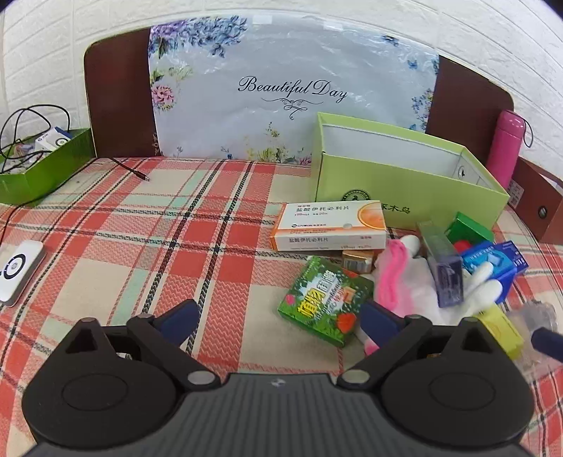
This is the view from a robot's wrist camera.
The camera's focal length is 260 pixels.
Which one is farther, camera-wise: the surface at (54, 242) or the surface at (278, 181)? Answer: surface at (278, 181)
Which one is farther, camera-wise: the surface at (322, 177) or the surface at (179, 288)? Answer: surface at (322, 177)
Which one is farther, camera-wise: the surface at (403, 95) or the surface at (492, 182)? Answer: surface at (403, 95)
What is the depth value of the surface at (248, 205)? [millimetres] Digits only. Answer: 335
